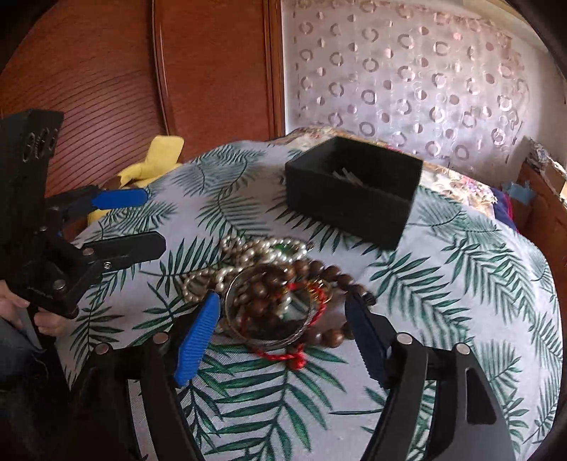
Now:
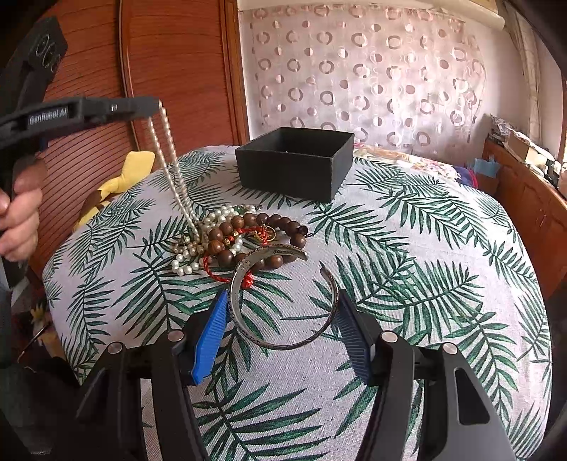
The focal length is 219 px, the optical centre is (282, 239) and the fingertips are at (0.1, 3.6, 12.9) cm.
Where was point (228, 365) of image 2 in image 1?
[264, 456]
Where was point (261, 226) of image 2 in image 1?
[315, 280]
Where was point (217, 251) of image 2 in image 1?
[259, 315]
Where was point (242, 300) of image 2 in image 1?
[287, 384]
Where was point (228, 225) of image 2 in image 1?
[274, 276]
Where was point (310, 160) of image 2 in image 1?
[384, 199]
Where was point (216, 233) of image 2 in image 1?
[258, 288]
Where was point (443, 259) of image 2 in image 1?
[496, 338]
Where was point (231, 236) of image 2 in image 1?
[277, 293]
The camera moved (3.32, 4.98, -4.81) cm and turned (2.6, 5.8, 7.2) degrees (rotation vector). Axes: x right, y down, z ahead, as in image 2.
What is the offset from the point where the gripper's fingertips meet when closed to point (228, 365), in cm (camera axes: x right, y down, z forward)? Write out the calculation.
Same point in image 1: (264, 456)
Lens distortion: too large to triangulate
Depth by eye ~ 12.0 cm
Right of the camera ~ -3.5 cm
Down from the camera ~ 8.1 cm
From the fingertips = (right, down, depth) - fingertips = (-3.5, 8.1, 12.0) - (0.1, 3.6, 12.9) = (-3.6, 4.5, -0.9) cm
Between the fingers? no
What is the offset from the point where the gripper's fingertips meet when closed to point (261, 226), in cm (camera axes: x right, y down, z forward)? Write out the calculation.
Same point in image 1: (315, 280)
Lens distortion: small
Corrected for the turn = (315, 280) rotated by (-2.6, -5.8, -7.2) degrees = (298, 287)
Parallax in y = 287 - 226 = 61 px
Pixels from centre = 287 - 239 = 48 px
Depth = (focal length * move down - pixels from centre * move ahead) / parallax = (219 * 4.98 - 48 * (-4.81)) / 61 = (1090.62 - (-230.88)) / 61 = 1321.5 / 61 = 21.7 cm
Right of the camera = (x - centre x) * depth / focal length = (261 - 282) * 21.7 / 219 = -2.1 cm
Down from the camera = (y - centre y) * depth / focal length = (226 - 239) * 21.7 / 219 = -1.3 cm
From the fingertips = (right, down, depth) - fingertips = (-2.1, -1.3, 21.7) - (0.1, 3.6, 12.9) = (-2.2, -4.9, 8.8) cm
Between the fingers? no
